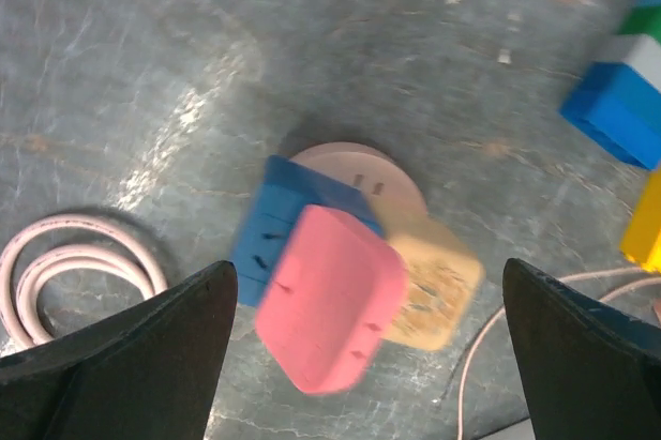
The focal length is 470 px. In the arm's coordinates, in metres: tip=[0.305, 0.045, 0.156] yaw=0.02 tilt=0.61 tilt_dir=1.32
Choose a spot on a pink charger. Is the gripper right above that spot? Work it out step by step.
Pink charger: pixel (336, 289)
Going straight down, the gripper lands at: (356, 245)
Gap right in the image: about -0.007 m
Gap up in the image: about -0.018 m
Image right, in the arm's axes = (cos(yaw), sin(yaw)) = (cos(0.02), sin(0.02)) = (1.000, 0.020)
Image up, in the arm's axes = (-sin(yaw), cos(yaw)) = (-0.020, 1.000)
Move = gap right * image right + gap up * image up = -0.007 * (1.000, 0.020) + (-0.018) * (-0.020, 1.000) = (-0.007, -0.018) m
Goal = tip + move = (0.305, 0.045) + (-0.007, -0.018) = (0.298, 0.027) m
Distance to move = sqrt((-0.007)^2 + (-0.018)^2) = 0.019 m
Lined up (within 0.02 m)? 0.019 < 0.02, so yes
